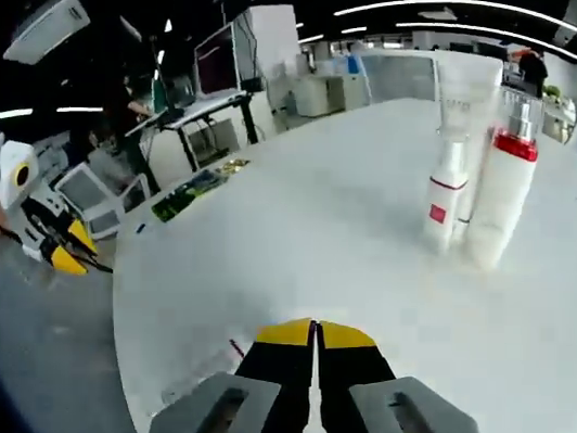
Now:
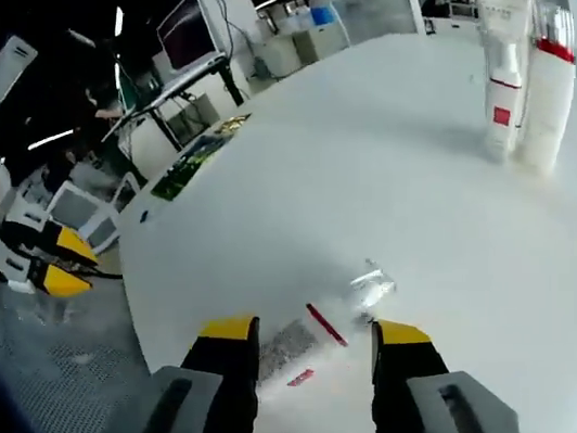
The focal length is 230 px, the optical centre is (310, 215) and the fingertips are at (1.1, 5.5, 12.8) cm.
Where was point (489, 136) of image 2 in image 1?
[427, 230]
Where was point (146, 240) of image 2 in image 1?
[138, 252]
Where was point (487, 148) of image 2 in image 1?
[427, 240]
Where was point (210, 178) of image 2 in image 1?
[201, 212]
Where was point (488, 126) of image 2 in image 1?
[426, 221]
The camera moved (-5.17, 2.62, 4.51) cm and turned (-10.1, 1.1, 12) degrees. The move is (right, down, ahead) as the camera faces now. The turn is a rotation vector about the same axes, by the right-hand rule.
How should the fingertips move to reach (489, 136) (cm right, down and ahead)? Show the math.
Same point in image 1: (427, 230)
Lens distortion: too large to triangulate
Depth by eye ≈ 14.6 cm
Right of the camera ≈ 15.6 cm
Down from the camera ≈ -6.9 cm
Offset = (right, down, depth) − fingertips = (15.6, -6.9, 14.6) − (1.1, 5.5, 12.8) = (14.5, -12.4, 1.8) cm
Between the fingers? no
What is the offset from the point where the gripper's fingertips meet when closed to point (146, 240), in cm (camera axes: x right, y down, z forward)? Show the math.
Same point in image 1: (138, 252)
Lens distortion: too large to triangulate
Depth by eye ≈ 24.2 cm
Right of the camera ≈ -21.3 cm
Down from the camera ≈ 3.2 cm
Offset = (right, down, depth) − fingertips = (-21.3, 3.2, 24.2) − (1.1, 5.5, 12.8) = (-22.4, -2.3, 11.4) cm
Between the fingers? no
